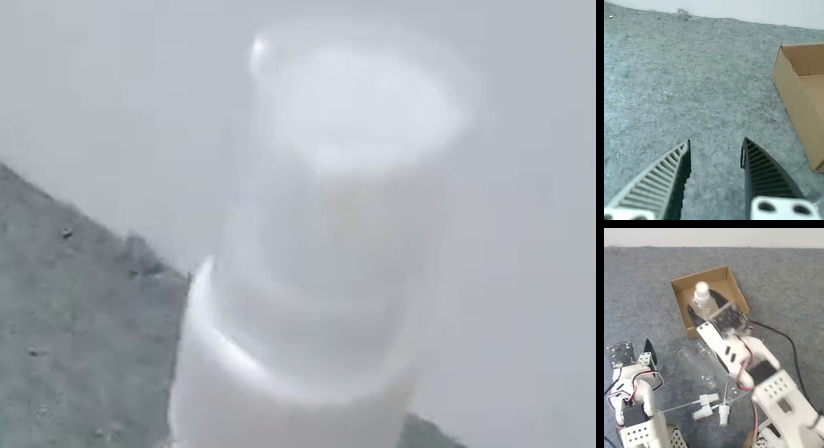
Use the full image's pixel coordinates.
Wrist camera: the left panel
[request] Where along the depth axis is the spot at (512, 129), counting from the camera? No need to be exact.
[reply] approximately 460 mm
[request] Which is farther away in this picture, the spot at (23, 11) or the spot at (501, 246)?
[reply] the spot at (23, 11)
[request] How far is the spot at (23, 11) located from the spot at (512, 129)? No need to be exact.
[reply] approximately 335 mm
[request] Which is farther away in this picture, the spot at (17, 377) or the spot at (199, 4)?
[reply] the spot at (199, 4)
